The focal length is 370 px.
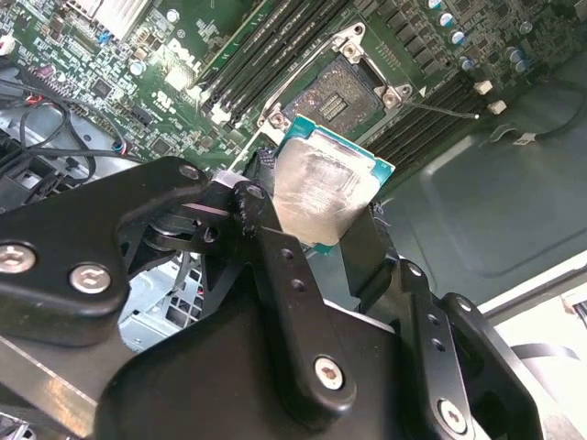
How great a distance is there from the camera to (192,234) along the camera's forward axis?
0.105 m

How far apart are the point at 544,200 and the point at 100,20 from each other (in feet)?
0.968

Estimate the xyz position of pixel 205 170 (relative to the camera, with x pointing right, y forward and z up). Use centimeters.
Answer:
(-7.2, 30.7, 4.1)

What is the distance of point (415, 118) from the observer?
0.906 ft

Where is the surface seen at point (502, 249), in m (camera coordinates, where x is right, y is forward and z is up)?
(0.119, 0.205, -0.018)

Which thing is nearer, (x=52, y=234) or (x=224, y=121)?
(x=52, y=234)

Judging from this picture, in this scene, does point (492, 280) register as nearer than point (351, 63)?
Yes

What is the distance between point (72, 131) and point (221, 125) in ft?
0.386

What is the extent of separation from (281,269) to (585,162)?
0.207 metres

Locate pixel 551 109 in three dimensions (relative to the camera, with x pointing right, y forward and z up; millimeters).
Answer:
(173, 240, 73)

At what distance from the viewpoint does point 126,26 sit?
237 mm

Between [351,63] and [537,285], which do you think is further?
[351,63]

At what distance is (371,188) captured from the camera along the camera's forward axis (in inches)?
5.67

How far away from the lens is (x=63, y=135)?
28.7cm

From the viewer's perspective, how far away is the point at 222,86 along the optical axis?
0.261 metres

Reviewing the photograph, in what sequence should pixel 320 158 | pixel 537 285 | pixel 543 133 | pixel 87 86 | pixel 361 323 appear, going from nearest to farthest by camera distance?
1. pixel 361 323
2. pixel 320 158
3. pixel 537 285
4. pixel 543 133
5. pixel 87 86

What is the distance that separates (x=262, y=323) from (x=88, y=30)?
26.3cm

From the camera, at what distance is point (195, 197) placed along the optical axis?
102mm

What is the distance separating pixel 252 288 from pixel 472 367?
6.4 centimetres

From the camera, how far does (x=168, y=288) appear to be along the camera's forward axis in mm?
273

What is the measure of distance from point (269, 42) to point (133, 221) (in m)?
0.206

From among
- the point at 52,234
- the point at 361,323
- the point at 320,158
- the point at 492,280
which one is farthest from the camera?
the point at 492,280

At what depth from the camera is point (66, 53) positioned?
0.254 meters
